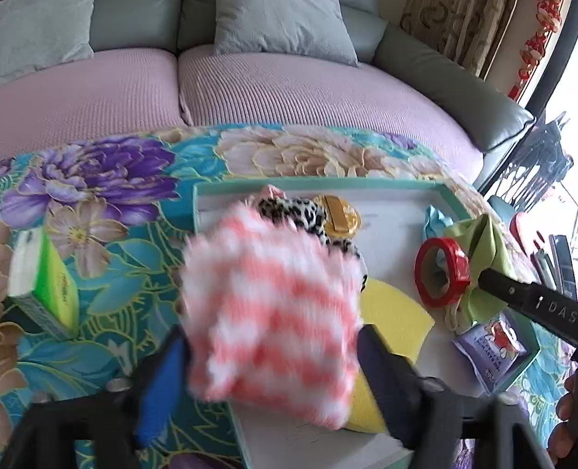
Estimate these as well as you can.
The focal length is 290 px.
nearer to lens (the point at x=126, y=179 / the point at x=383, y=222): point at x=126, y=179
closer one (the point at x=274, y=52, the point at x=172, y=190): point at x=172, y=190
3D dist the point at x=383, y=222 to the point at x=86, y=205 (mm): 284
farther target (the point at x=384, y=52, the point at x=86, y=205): point at x=384, y=52
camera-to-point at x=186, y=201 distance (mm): 237
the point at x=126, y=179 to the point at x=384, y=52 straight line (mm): 1057
